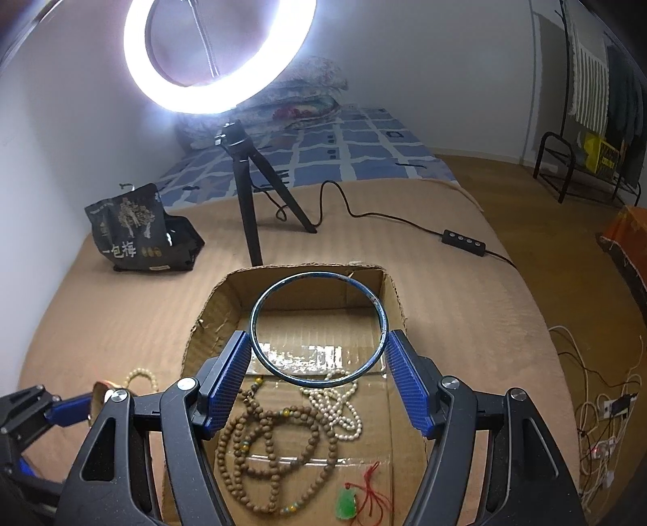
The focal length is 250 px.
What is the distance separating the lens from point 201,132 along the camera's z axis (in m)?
0.884

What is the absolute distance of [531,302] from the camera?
0.238 metres

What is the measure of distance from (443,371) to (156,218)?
40.5 centimetres

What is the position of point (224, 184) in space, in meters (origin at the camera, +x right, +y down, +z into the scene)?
(-0.246, -0.220, 0.592)

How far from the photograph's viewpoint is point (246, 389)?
0.696ft

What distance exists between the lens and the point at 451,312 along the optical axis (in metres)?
0.250

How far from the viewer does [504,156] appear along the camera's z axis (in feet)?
4.273

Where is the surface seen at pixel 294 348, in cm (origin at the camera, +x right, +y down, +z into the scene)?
(-2.4, 7.9, 23.8)

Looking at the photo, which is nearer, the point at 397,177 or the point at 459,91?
the point at 397,177

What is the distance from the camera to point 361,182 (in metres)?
0.481

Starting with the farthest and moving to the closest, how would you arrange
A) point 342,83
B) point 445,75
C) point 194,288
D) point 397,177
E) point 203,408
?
point 445,75 → point 342,83 → point 397,177 → point 194,288 → point 203,408

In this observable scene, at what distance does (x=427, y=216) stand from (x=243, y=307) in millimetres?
315

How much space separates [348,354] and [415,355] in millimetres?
143

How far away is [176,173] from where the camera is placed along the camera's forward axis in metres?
0.792

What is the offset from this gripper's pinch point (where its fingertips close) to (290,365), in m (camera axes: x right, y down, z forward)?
(-0.028, 0.056, 0.096)

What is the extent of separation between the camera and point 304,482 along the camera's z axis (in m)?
0.147

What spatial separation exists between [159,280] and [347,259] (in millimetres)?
300

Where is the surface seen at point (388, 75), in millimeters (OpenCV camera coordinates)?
(395, -1096, 1054)

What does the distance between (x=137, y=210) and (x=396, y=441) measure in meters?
0.427

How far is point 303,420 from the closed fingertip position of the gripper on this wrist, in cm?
11.1

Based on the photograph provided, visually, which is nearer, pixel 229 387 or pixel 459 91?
pixel 229 387

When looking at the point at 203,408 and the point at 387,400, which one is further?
the point at 387,400

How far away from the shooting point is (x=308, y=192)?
0.474m

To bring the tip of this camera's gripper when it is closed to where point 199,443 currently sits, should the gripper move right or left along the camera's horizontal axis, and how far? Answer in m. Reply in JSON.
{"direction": "left", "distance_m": 0.035}

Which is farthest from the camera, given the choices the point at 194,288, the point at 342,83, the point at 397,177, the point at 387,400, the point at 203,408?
the point at 342,83

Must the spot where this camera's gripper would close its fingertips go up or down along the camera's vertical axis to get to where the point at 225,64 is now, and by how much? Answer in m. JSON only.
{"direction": "up", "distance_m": 0.255}

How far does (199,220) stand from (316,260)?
282 millimetres
